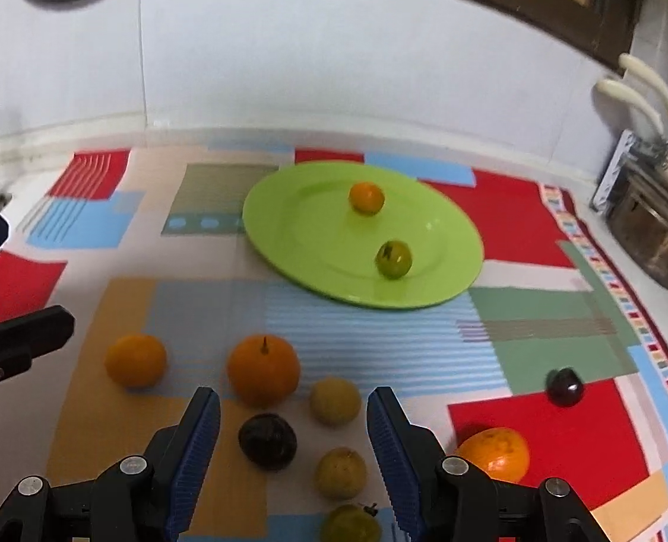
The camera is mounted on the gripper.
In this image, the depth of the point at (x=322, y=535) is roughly thirteen centimetres.
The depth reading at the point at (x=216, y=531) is fourteen centimetres.
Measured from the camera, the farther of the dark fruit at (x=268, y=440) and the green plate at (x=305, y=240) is the green plate.
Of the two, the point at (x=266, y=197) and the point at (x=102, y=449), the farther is the point at (x=266, y=197).
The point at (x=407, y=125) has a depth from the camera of forty-four centimetres.
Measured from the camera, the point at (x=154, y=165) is thirty-eight centimetres away.
